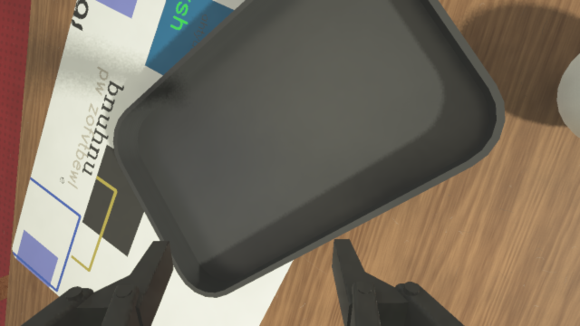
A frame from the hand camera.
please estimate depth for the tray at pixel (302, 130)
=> About 0.286 m.
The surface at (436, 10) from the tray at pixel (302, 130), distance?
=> roughly 0.127 m
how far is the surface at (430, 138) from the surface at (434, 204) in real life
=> My estimate is 0.049 m.
